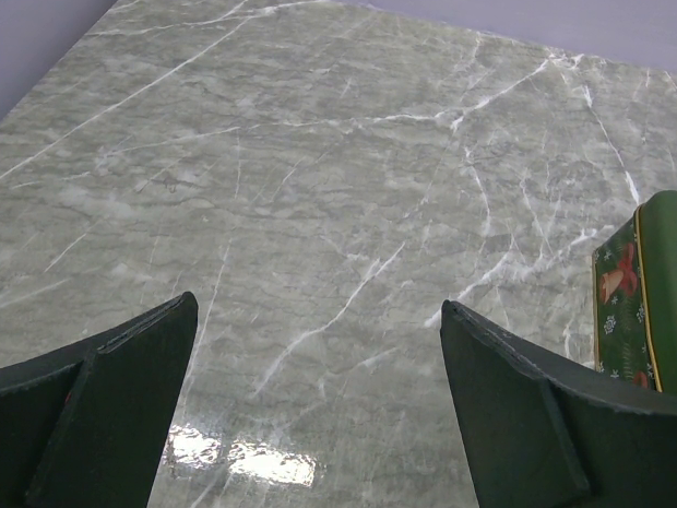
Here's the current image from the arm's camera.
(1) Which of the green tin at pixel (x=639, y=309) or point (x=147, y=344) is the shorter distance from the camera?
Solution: point (x=147, y=344)
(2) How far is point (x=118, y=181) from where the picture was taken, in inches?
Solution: 10.9
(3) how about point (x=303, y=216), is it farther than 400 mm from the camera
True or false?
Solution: False.
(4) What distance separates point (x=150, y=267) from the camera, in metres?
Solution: 0.245
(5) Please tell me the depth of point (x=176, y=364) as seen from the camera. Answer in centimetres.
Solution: 13.1
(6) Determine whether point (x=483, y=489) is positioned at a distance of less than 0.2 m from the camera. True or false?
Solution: True.
